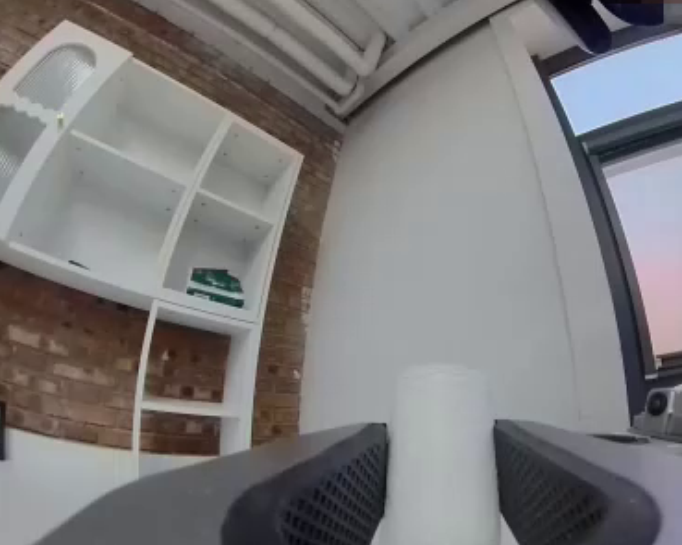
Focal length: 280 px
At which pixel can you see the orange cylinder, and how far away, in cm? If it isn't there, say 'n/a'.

n/a

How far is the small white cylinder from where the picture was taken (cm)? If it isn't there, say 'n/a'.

9.1

